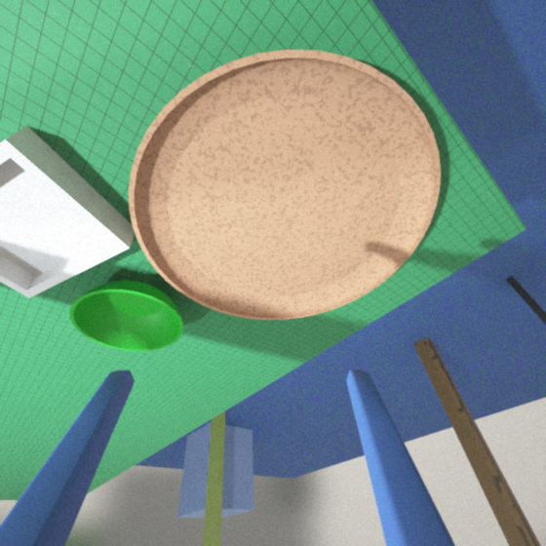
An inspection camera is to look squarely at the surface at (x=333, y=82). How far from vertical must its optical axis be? 20 degrees.
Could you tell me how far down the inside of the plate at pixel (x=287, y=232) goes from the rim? 0.5 inches.
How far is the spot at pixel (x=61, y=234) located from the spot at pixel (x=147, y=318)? 4.6 inches.
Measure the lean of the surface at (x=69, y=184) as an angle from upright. 0 degrees.
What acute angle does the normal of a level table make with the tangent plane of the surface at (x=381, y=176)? 90 degrees.
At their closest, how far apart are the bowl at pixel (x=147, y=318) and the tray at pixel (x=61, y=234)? 0.7 inches.
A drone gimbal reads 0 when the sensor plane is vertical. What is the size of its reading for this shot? 45 degrees.
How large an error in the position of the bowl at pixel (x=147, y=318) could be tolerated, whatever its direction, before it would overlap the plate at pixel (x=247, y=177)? 0.4 inches.
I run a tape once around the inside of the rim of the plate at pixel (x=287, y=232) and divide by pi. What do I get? 8.8 inches.
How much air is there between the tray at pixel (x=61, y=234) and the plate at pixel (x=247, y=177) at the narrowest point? 0.2 inches.
